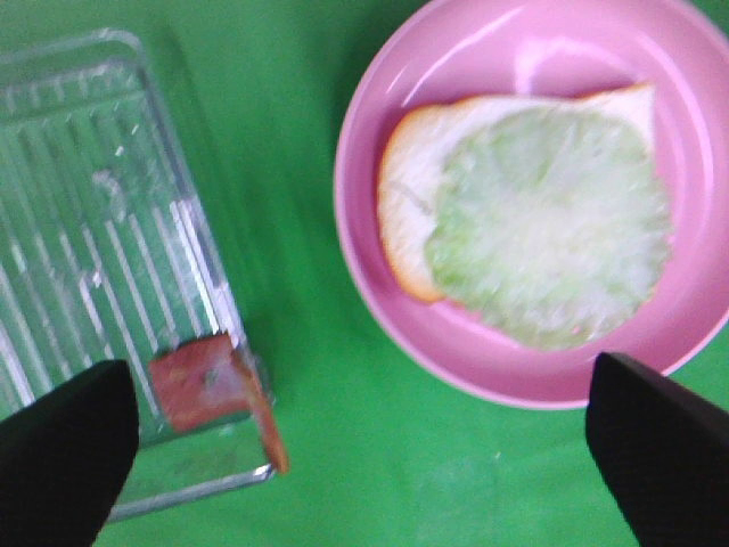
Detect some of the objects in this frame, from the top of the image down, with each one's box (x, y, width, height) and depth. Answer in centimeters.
1. pink bowl: [335, 0, 394, 409]; 25.4 cm
2. clear plastic tray: [0, 30, 272, 490]; 26.4 cm
3. bread slice: [377, 84, 277, 218]; 24.8 cm
4. green lettuce slice: [425, 107, 246, 243]; 25.6 cm
5. reddish brown piece: [149, 334, 100, 98]; 27.5 cm

